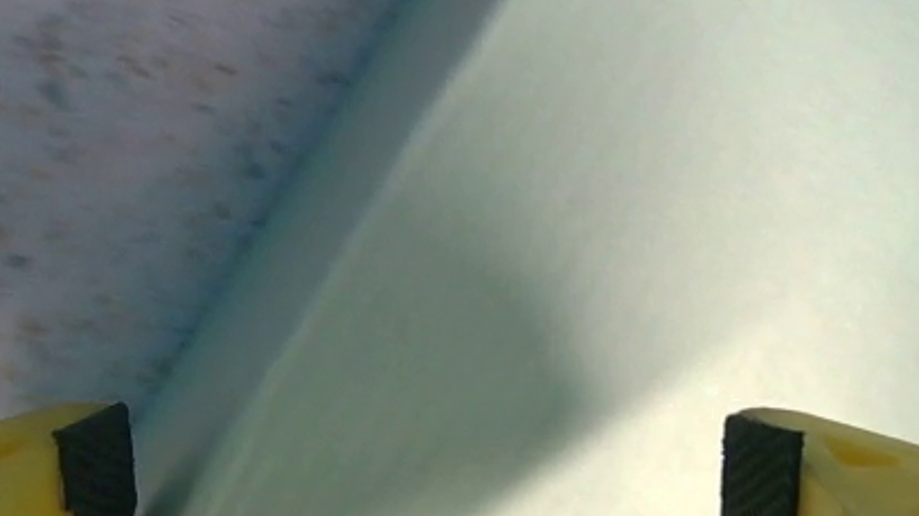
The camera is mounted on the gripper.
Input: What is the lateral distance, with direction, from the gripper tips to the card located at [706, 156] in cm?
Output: right: 3.5 cm
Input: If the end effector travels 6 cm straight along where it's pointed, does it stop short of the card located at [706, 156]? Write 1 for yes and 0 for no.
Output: 0
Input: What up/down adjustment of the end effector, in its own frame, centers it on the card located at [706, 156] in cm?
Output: up: 2.0 cm
